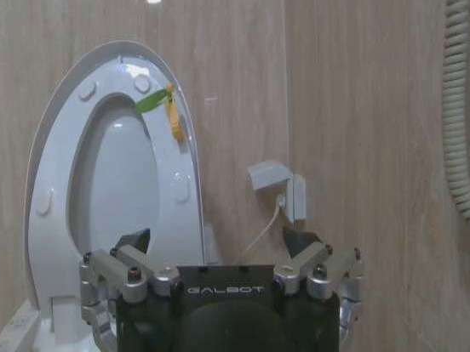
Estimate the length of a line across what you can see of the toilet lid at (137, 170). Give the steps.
Real size: about 37.1 cm
Opposite edges: (27, 178), (198, 166)
Size in the image = sqrt((198 - 27)^2 + (178 - 166)^2) = 171 px
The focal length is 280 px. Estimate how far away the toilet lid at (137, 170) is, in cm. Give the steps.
Depth = focal length * real size / size in the image = 280 * 37.1 / 171 = 60.7 cm
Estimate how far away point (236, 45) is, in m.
0.929
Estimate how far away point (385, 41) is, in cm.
43.6
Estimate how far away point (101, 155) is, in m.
0.657
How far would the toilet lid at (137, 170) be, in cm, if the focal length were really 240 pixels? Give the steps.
Depth = focal length * real size / size in the image = 240 * 37.1 / 171 = 52.1 cm
